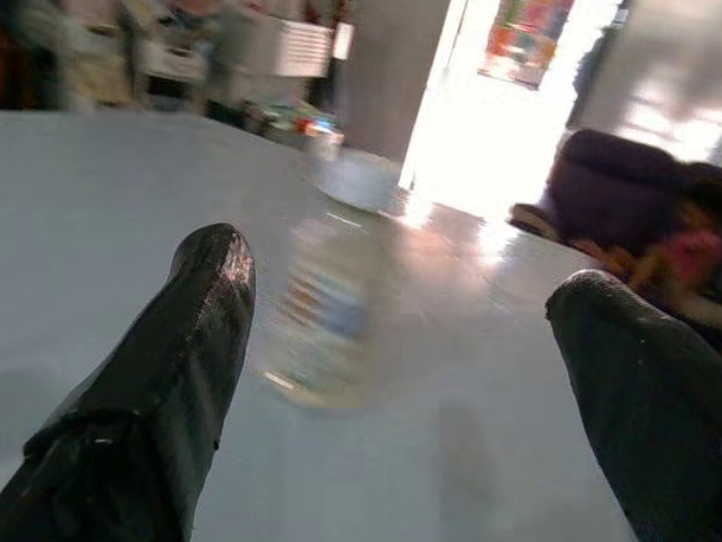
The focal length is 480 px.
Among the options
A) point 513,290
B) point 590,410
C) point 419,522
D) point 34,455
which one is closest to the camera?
point 34,455

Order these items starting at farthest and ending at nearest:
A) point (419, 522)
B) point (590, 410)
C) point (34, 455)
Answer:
1. point (419, 522)
2. point (590, 410)
3. point (34, 455)

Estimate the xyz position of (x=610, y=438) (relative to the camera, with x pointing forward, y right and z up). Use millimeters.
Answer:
(80, 42, -28)

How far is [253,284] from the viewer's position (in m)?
0.099

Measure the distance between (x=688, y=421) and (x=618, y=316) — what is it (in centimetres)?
2.1

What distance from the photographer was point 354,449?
23.6 centimetres

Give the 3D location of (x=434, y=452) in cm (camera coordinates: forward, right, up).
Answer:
(24.7, 3.8, -9.4)

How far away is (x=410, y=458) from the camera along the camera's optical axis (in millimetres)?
239

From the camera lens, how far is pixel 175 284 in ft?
0.248

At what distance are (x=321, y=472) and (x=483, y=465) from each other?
0.286 feet

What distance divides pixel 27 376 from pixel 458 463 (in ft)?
0.706

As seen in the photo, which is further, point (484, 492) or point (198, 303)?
point (484, 492)

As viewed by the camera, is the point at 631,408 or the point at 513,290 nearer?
the point at 631,408

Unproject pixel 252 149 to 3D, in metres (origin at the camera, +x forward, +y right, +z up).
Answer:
(0.769, -0.173, 0.195)

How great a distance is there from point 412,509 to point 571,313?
0.155 meters

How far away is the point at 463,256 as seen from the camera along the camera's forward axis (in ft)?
1.856

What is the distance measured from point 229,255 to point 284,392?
184 mm

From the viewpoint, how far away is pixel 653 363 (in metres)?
0.070

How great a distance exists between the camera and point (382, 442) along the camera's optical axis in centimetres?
24.4

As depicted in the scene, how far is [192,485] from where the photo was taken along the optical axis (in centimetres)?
6.9

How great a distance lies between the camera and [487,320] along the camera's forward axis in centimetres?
41.0

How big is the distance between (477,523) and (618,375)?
16.9 cm

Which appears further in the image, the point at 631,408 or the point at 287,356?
the point at 287,356
